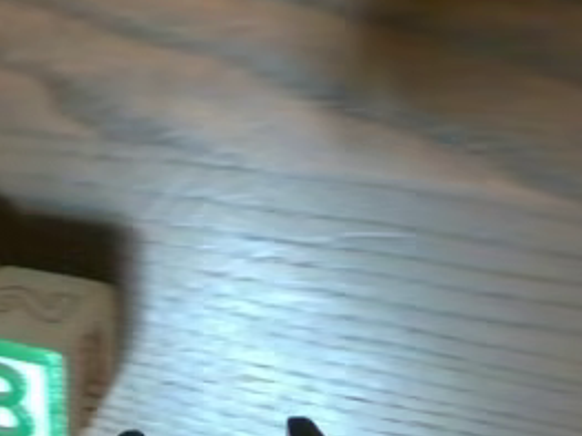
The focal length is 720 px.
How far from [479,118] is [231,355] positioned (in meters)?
0.074

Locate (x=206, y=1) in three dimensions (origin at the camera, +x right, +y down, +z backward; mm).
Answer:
(-16, -42, -137)

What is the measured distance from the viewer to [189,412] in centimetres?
17.2

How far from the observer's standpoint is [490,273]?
0.149 metres

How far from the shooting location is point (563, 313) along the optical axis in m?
0.150

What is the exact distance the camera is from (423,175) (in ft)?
0.472

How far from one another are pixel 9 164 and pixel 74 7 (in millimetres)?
39

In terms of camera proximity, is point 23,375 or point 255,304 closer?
point 23,375

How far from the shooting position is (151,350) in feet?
0.549

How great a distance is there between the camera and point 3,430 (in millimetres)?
143

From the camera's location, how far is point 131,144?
0.150 metres

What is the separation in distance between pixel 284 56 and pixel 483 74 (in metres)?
0.036

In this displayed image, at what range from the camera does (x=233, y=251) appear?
0.155 meters

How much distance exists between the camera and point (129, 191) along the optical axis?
0.505 feet

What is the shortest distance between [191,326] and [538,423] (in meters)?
0.077

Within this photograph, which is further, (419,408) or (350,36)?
(419,408)

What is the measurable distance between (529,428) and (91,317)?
0.317ft

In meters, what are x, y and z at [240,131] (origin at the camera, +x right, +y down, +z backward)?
(-0.011, -0.017, -0.146)

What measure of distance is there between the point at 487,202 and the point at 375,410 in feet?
0.176

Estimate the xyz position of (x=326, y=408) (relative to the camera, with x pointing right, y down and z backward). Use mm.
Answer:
(8, 43, -166)
